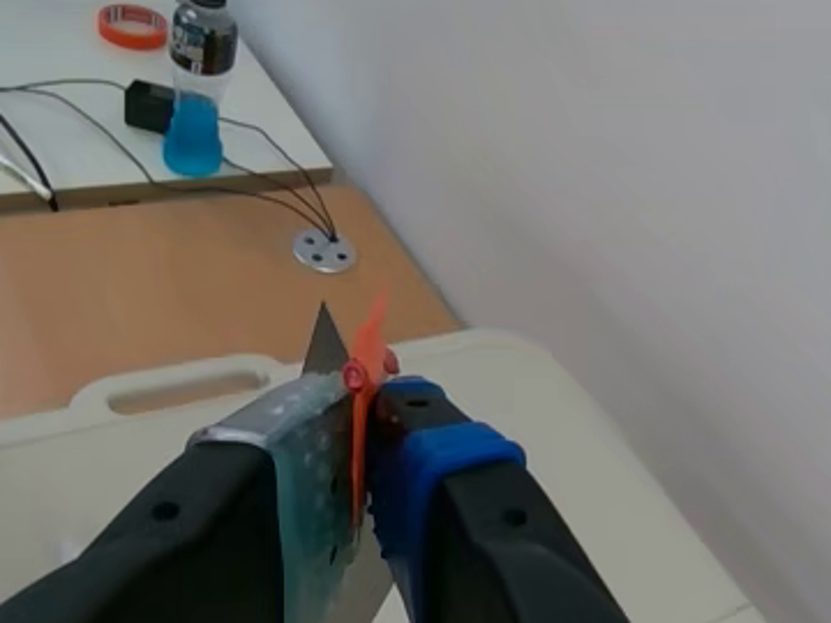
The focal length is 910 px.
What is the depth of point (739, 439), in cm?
73.2
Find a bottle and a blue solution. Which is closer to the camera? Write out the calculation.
Bottle: pixel (201, 35), depth ~ 93.5 cm
Blue solution: pixel (192, 141), depth ~ 103.9 cm
Compare the depths: 93.5 < 103.9
Closer to the camera: bottle
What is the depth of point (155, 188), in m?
1.025
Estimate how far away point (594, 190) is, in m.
0.804
